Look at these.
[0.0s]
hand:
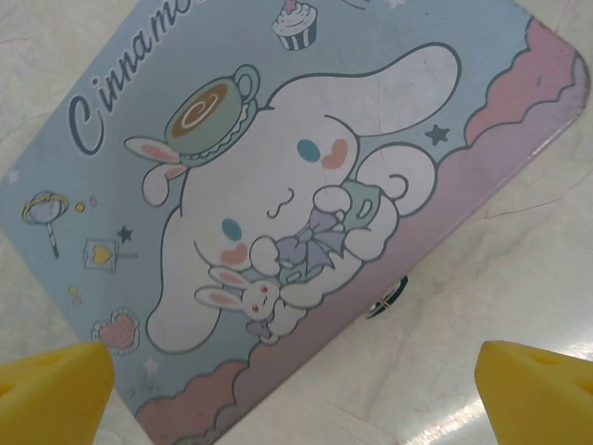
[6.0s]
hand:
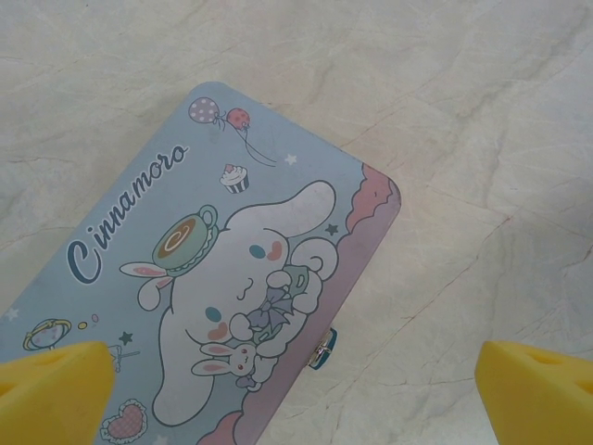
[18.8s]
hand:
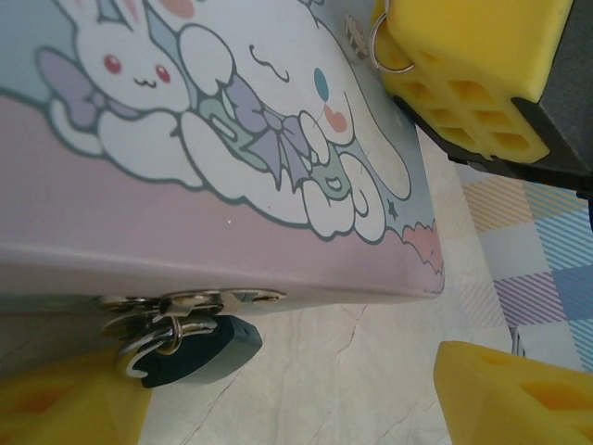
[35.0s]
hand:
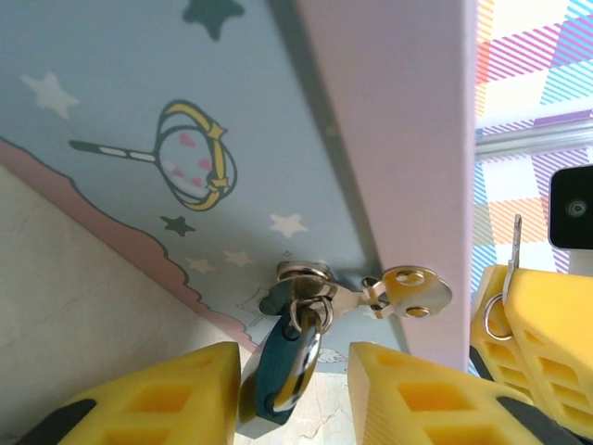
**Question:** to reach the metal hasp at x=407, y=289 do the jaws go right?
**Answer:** yes

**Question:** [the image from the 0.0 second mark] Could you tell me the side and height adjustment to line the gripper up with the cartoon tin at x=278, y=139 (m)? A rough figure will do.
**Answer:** 0.00 m to the left / 0.05 m up

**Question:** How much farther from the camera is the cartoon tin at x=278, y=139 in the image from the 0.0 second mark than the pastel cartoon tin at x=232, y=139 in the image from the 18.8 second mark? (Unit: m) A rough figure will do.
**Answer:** 0.06 m

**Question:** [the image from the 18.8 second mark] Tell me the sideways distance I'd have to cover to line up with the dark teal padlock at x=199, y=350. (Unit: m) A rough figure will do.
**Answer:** 0.02 m to the left

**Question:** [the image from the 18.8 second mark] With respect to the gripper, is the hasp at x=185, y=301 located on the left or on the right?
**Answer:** left

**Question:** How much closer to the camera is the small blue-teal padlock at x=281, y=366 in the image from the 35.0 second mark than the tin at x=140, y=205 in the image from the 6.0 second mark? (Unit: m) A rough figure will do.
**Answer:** 0.10 m

